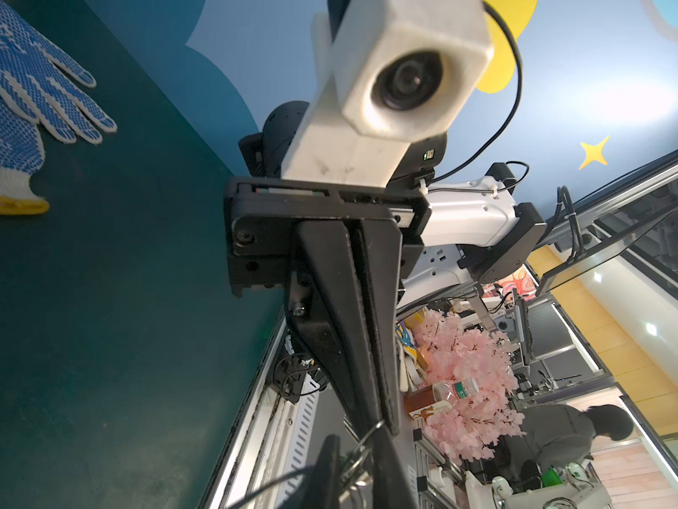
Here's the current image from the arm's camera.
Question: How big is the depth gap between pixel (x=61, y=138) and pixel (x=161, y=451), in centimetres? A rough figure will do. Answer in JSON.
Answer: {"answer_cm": 9}

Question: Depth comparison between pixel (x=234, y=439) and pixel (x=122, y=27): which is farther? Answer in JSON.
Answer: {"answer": "pixel (x=122, y=27)"}

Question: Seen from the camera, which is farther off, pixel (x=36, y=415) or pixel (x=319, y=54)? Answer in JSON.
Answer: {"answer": "pixel (x=36, y=415)"}

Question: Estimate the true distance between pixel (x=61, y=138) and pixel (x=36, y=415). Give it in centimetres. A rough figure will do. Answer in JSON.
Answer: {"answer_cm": 31}

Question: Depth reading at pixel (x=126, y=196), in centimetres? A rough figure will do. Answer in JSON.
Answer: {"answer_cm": 43}

